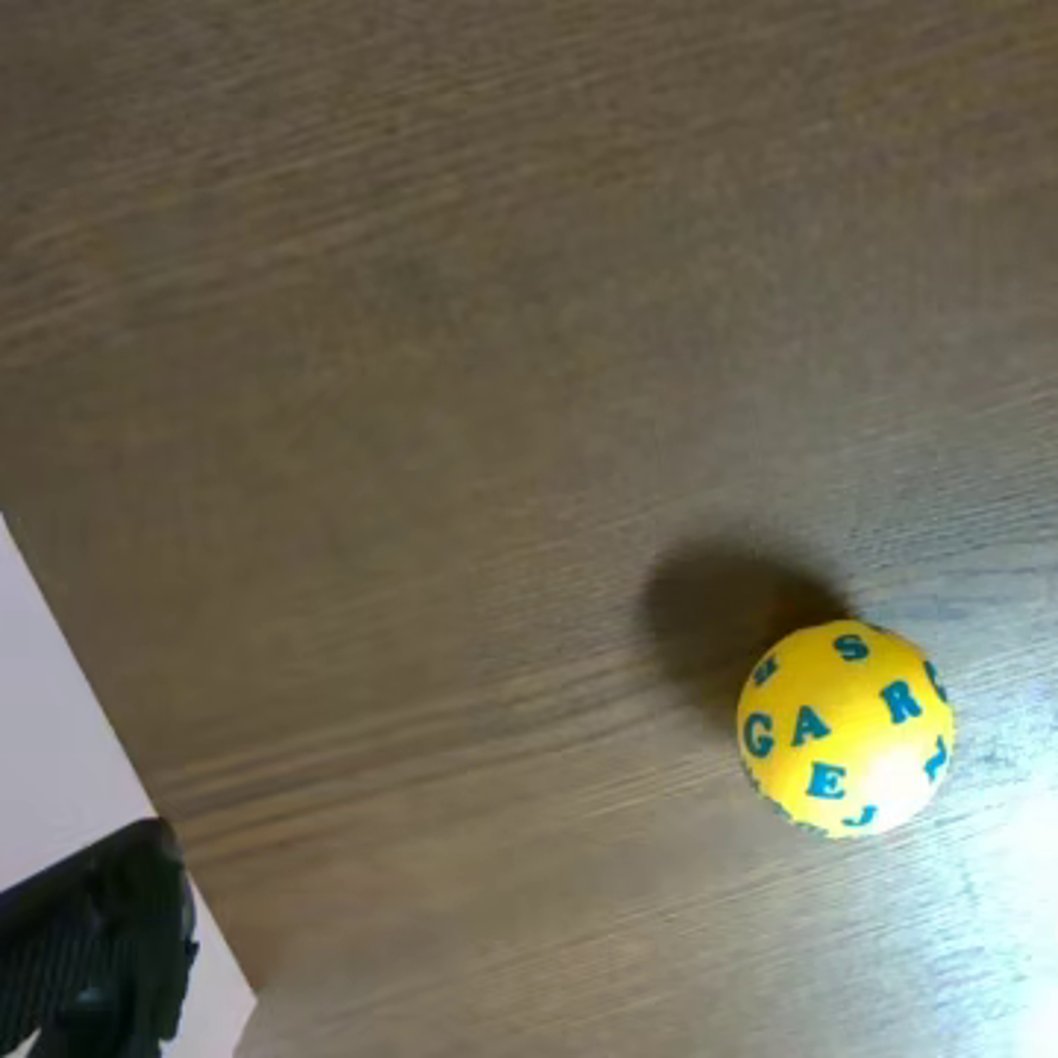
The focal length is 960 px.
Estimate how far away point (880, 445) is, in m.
0.317
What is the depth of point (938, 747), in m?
0.272
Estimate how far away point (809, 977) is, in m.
0.345
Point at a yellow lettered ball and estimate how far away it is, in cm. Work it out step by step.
Position in the image: (847, 718)
Opposite edges: (846, 621), (846, 836)
Size in pixels = 836 − 621 = 215 px
True size ≈ 6.1 cm
Depth = focal length × true size ÷ size in pixels = 960 × 6.1 ÷ 215 = 27.2 cm
